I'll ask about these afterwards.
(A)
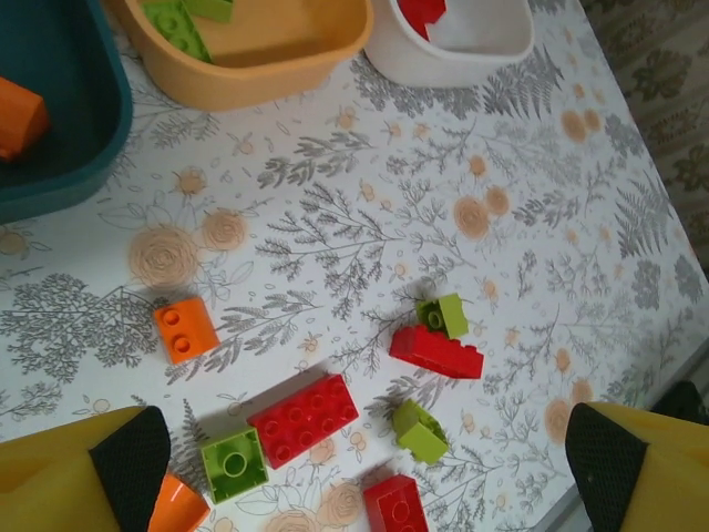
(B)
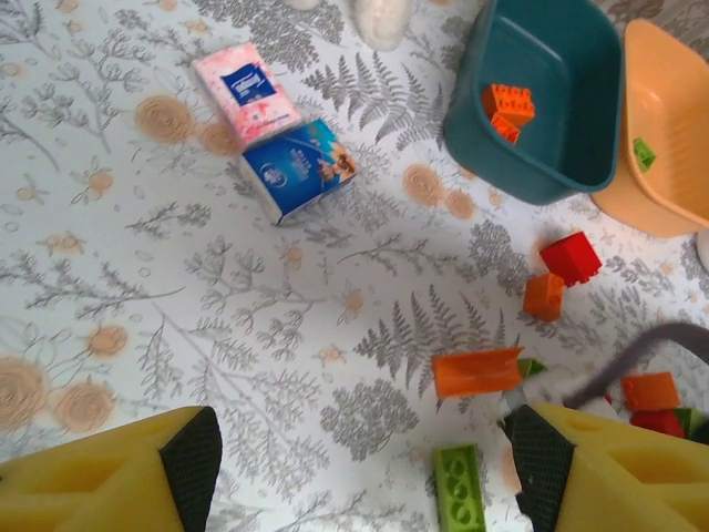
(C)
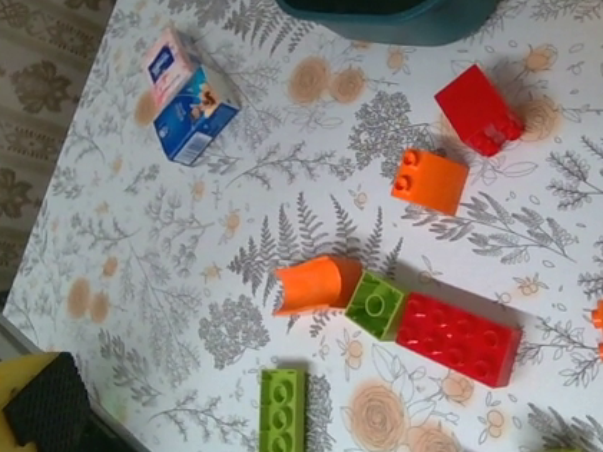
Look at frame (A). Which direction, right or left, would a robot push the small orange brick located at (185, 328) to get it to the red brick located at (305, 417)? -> right
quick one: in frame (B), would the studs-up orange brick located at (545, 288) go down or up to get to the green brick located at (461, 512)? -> down
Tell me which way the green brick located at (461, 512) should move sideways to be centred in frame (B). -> left
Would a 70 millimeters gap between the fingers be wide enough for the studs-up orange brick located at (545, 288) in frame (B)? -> yes
